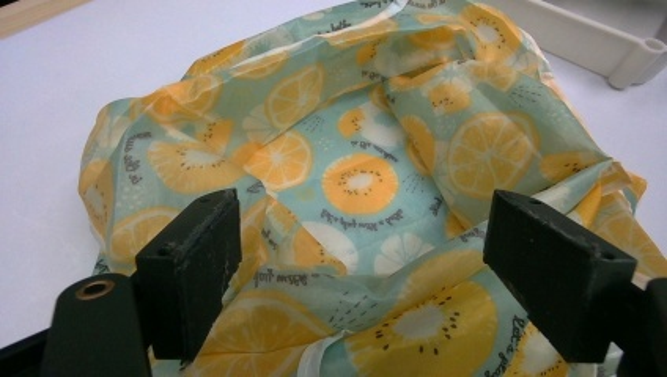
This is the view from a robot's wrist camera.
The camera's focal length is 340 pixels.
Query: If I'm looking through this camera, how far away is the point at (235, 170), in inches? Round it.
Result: The point at (235, 170) lies at roughly 6 inches from the camera.
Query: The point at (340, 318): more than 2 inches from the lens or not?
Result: Yes
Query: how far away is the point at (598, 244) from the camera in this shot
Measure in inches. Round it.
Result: The camera depth at the point at (598, 244) is 3 inches.
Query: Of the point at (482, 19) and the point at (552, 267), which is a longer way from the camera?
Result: Of the point at (482, 19) and the point at (552, 267), the one sitting further away is the point at (482, 19).
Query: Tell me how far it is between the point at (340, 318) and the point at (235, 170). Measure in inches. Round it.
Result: The real-world distance between the point at (340, 318) and the point at (235, 170) is approximately 3 inches.
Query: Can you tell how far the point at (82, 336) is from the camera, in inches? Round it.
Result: Seen from the camera, the point at (82, 336) lies at a depth of 2 inches.
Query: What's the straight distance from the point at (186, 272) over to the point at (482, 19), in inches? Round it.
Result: The 3D distance between the point at (186, 272) and the point at (482, 19) comes to 10 inches.
